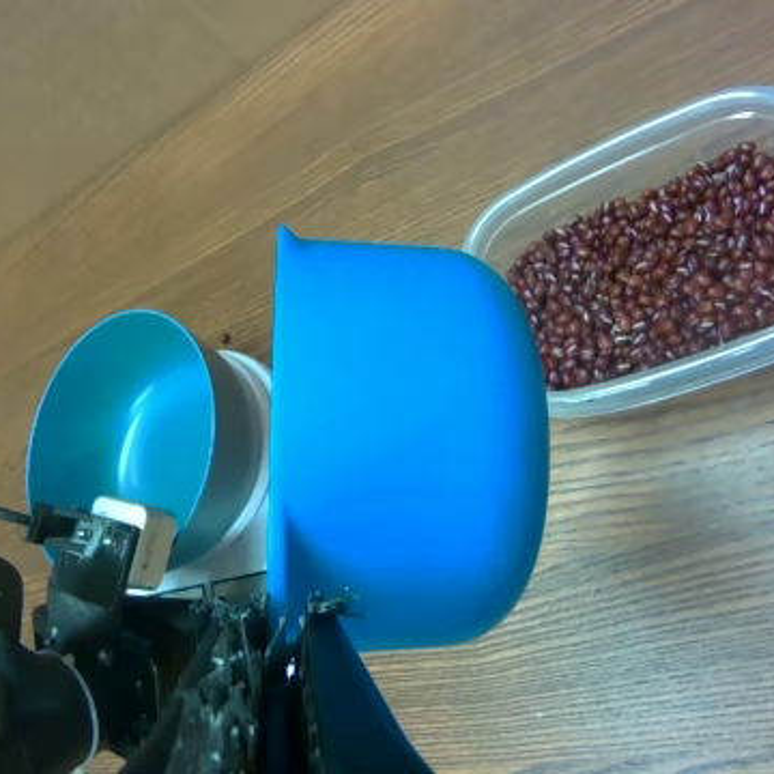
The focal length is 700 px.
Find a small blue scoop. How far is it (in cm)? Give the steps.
Location: (409, 431)
Opposite edges: (273, 438), (546, 443)
Span in the image = sqrt((546 - 273)^2 + (443 - 438)^2) = 273 px
Physical span ≈ 3.8 cm
Depth = focal length * physical span / span in the image = 700 * 3.8 / 273 = 9.7 cm
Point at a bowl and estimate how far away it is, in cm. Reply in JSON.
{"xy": [119, 420], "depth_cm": 49.2}
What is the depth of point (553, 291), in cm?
33.9
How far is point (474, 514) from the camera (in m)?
0.092
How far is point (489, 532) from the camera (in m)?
0.092
